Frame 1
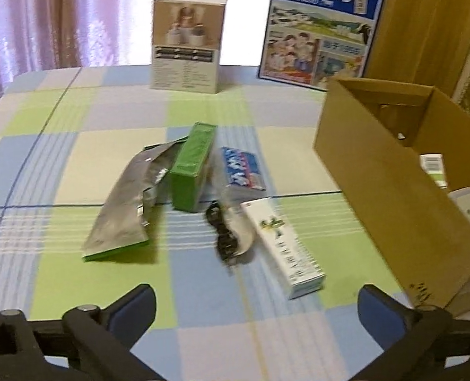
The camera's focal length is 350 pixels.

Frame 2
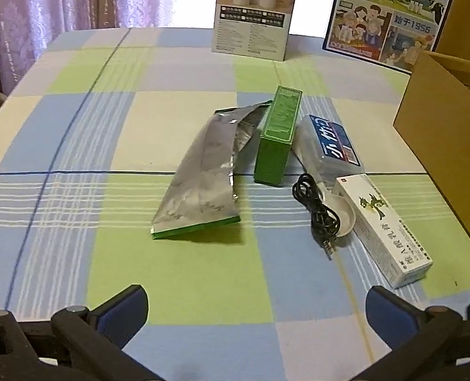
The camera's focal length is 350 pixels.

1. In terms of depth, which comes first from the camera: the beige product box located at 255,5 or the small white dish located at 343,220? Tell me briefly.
The small white dish is nearer.
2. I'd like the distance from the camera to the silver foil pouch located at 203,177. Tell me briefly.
Approximately 30.2 cm.
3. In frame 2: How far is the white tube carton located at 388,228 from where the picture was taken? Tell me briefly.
It's about 30.3 cm away.
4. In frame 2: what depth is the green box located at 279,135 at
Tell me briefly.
It's about 34.0 cm away.
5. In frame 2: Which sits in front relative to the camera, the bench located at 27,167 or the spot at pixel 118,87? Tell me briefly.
The closer one is the bench located at 27,167.
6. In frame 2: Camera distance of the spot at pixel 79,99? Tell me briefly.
Somewhere near 46.0 cm.
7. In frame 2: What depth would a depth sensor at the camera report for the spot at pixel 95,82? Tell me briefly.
The camera is 49.7 cm from the spot at pixel 95,82.
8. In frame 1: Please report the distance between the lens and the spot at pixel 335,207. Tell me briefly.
Roughly 46.0 cm from the viewpoint.
